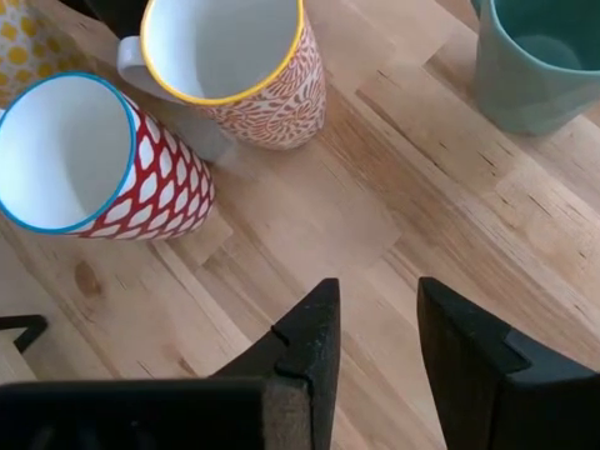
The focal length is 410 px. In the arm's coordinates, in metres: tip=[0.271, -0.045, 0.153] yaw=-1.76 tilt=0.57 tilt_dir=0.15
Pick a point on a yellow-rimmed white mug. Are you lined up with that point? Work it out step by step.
Yellow-rimmed white mug: pixel (4, 49)
Where the gripper would land: (412, 297)
Offset right in the picture ≈ -0.241 m
Offset up in the picture ≈ 0.149 m
Picture right, in the arm's axes = (cos(yaw), sin(yaw)) = (cos(-1.76), sin(-1.76)) = (-0.188, -0.982)
Picture up, in the arm's axes = (-sin(yaw), cos(yaw)) = (0.982, -0.188)
Move = offset right × picture right + offset up × picture up = -0.241 × (-0.188, -0.982) + 0.149 × (0.982, -0.188) = (0.192, 0.209) m
New position = tip + move = (0.271, -0.045) + (0.192, 0.209) = (0.463, 0.164) m
Length of the move = √(0.192² + 0.209²) = 0.284 m
Lined up (within 0.02 m)? 0.284 ≥ 0.02, so no
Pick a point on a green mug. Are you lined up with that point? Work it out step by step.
Green mug: pixel (563, 48)
Where the gripper would land: (412, 297)
Offset right in the picture ≈ 0.103 m
Offset up in the picture ≈ 0.161 m
Picture right, in the arm's axes = (cos(yaw), sin(yaw)) = (cos(-1.76), sin(-1.76)) = (-0.188, -0.982)
Picture up, in the arm's axes = (-sin(yaw), cos(yaw)) = (0.982, -0.188)
Move = offset right × picture right + offset up × picture up = 0.103 × (-0.188, -0.982) + 0.161 × (0.982, -0.188) = (0.139, -0.131) m
New position = tip + move = (0.271, -0.045) + (0.139, -0.131) = (0.410, -0.176) m
Length of the move = √(0.139² + (-0.131)²) = 0.191 m
Lined up (within 0.02 m)? 0.191 ≥ 0.02, so no
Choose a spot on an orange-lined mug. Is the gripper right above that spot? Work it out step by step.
Orange-lined mug: pixel (226, 51)
Where the gripper would land: (412, 297)
Offset right in the picture ≈ -0.100 m
Offset up in the picture ≈ 0.141 m
Picture right, in the arm's axes = (cos(yaw), sin(yaw)) = (cos(-1.76), sin(-1.76)) = (-0.188, -0.982)
Picture up, in the arm's axes = (-sin(yaw), cos(yaw)) = (0.982, -0.188)
Move = offset right × picture right + offset up × picture up = -0.100 × (-0.188, -0.982) + 0.141 × (0.982, -0.188) = (0.157, 0.072) m
New position = tip + move = (0.271, -0.045) + (0.157, 0.072) = (0.428, 0.027) m
Length of the move = √(0.157² + 0.072²) = 0.173 m
Lined up (within 0.02 m)? 0.173 ≥ 0.02, so no
